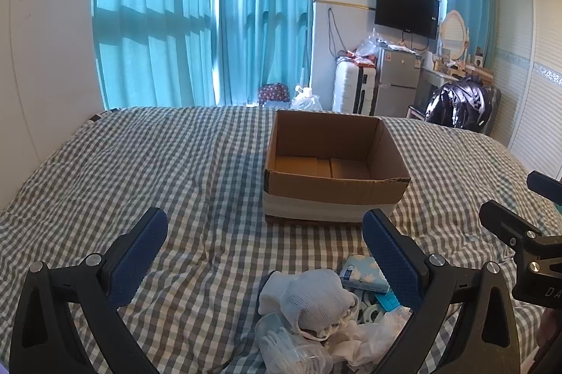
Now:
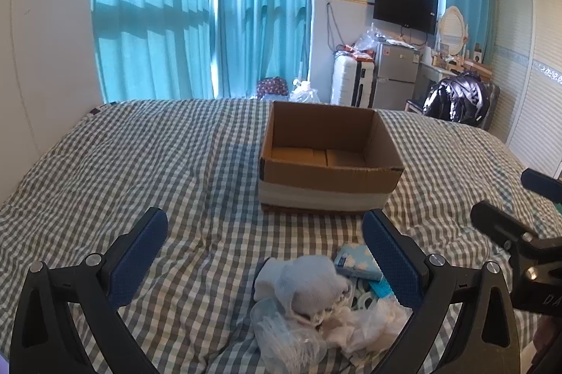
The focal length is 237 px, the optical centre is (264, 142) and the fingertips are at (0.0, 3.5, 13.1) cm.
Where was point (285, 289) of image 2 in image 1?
[291, 305]
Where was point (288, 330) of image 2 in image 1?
[294, 345]
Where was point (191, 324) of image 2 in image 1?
[195, 338]
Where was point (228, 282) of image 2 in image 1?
[232, 296]
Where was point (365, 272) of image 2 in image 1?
[372, 285]
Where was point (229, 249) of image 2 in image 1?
[232, 261]
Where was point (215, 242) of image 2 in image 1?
[218, 255]
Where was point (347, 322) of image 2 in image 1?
[354, 336]
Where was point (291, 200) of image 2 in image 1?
[296, 212]
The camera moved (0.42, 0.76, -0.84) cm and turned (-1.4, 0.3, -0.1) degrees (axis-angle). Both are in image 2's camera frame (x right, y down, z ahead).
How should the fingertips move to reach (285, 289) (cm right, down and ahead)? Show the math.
In image 1: (291, 305)
Lens distortion: too large to triangulate
Depth by eye ≈ 19.5 cm
Right of the camera ≈ 2.1 cm
Down from the camera ≈ 14.1 cm
From the fingertips = (right, down, depth) − fingertips = (2.1, 14.1, 19.5) − (0.0, 3.5, 13.1) = (2.1, 10.6, 6.4) cm
Would closing now pinch that exact spot? no
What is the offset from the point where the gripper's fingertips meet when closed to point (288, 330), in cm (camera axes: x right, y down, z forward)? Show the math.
In image 1: (294, 345)
Lens distortion: too large to triangulate
Depth by eye ≈ 17.7 cm
Right of the camera ≈ 2.4 cm
Down from the camera ≈ 18.3 cm
From the fingertips = (right, down, depth) − fingertips = (2.4, 18.3, 17.7) − (0.0, 3.5, 13.1) = (2.4, 14.8, 4.6) cm
Would closing now pinch that exact spot? no
